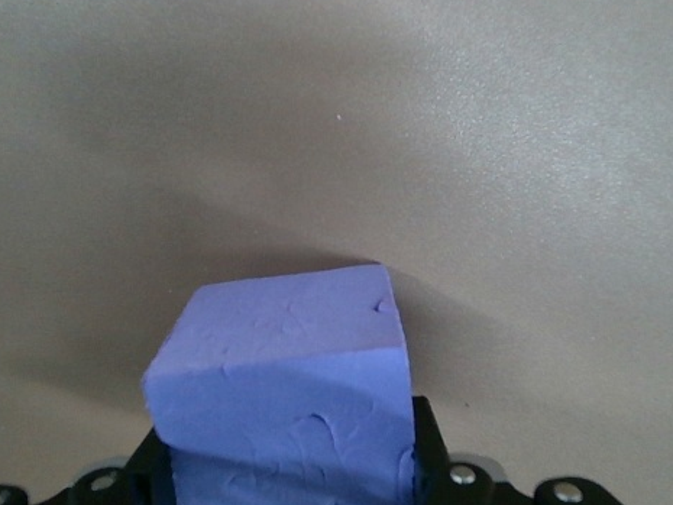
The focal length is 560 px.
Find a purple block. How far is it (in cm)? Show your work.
Position in the image: (278, 385)
Opposite edges: (163, 438), (411, 407)
Size in the image = sqrt((411 - 163)**2 + (438 - 407)**2) = 250 px
Real size ~ 5.4 cm
Depth = focal length * real size / size in the image = 560 * 5.4 / 250 = 12.1 cm
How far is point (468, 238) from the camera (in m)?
0.17
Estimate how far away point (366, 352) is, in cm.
11.7
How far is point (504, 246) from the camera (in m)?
0.17
